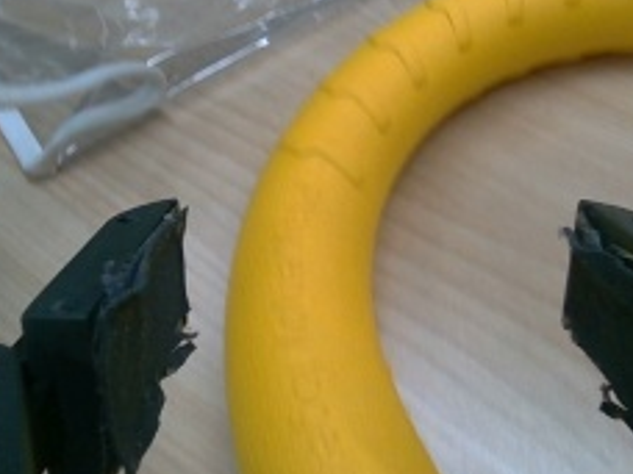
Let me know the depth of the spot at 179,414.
17.9 centimetres.
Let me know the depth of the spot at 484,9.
21.0 centimetres.
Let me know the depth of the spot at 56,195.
24.0 centimetres.
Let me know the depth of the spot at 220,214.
22.2 centimetres.
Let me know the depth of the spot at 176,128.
25.4 centimetres.
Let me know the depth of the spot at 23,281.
21.7 centimetres.
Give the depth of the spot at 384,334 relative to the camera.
18.4 centimetres.
